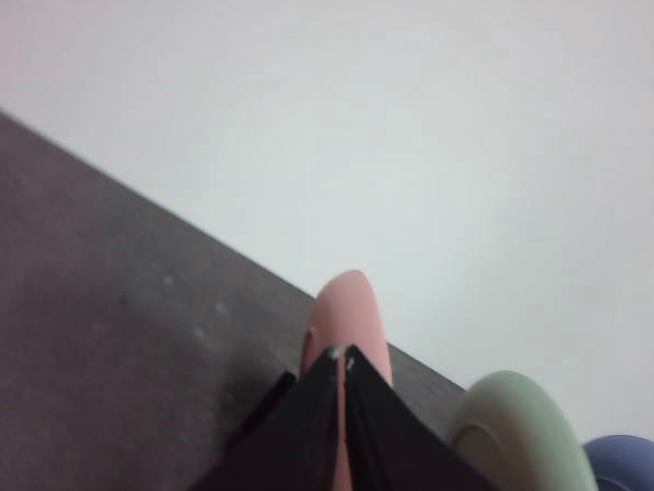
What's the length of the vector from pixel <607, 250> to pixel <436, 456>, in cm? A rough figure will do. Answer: 85cm.
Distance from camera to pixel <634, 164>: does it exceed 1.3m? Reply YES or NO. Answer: NO.
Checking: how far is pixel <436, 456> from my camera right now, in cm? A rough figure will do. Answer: 8cm.
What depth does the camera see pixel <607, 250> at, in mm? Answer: 802mm.
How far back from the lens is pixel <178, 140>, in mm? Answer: 687mm.
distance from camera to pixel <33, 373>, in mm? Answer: 329mm.
